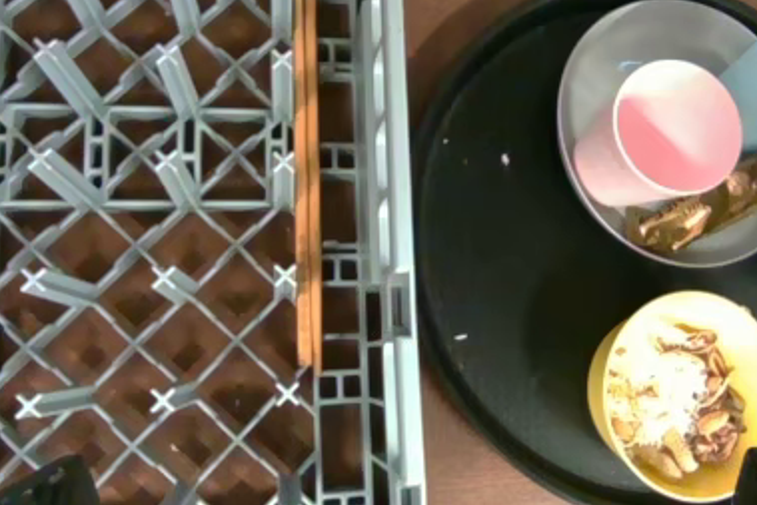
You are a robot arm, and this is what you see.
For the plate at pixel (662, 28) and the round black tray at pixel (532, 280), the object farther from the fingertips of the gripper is the plate.
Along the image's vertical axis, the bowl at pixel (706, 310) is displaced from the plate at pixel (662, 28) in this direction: down.
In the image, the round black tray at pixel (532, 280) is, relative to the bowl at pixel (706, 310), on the left.
